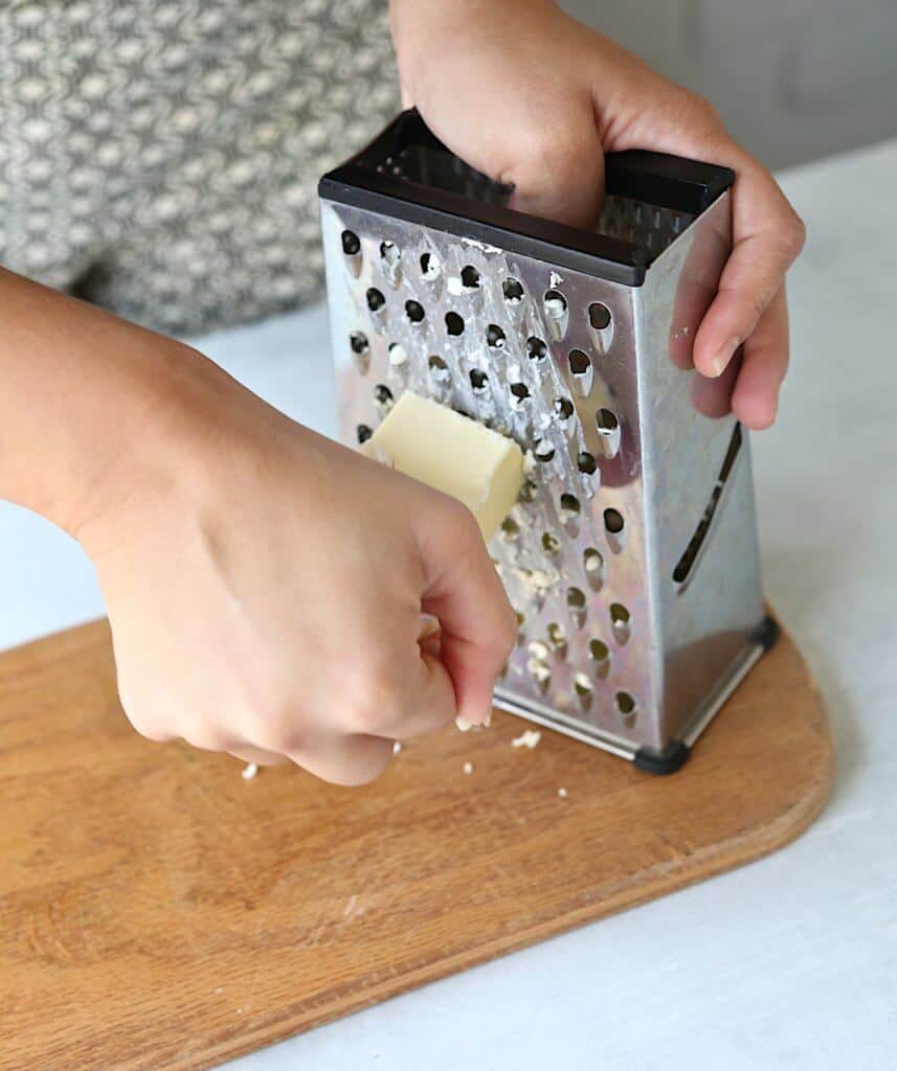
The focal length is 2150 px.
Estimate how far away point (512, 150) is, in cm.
65.6
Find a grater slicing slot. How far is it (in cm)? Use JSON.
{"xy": [708, 514], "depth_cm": 67.1}
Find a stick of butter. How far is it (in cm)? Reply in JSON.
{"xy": [450, 457], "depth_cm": 63.9}
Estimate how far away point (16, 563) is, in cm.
80.3
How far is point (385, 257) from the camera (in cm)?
63.4
